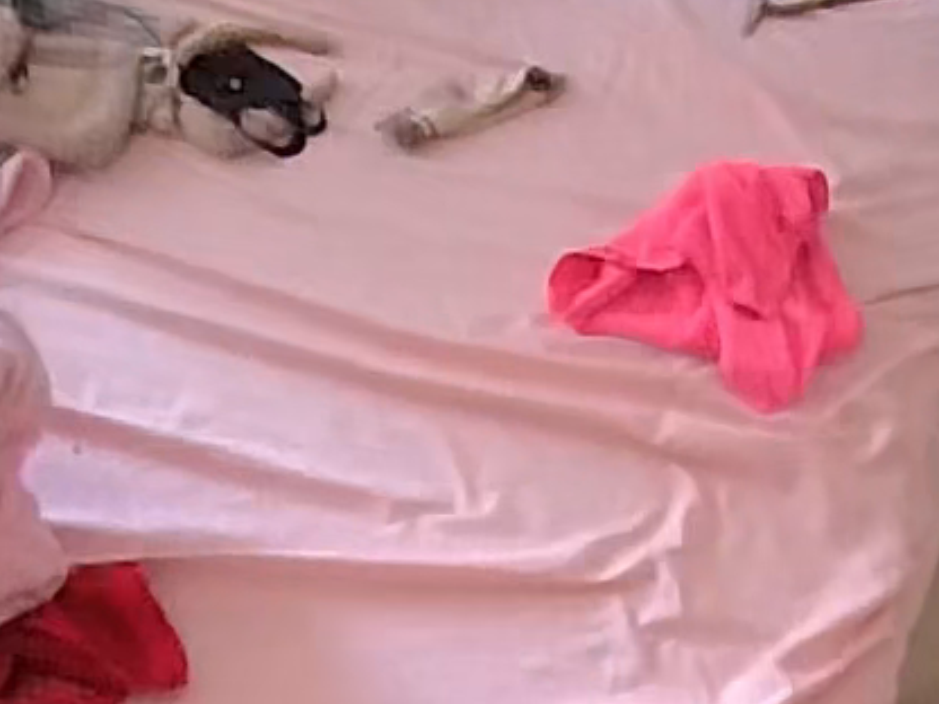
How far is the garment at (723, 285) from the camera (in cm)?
98.7
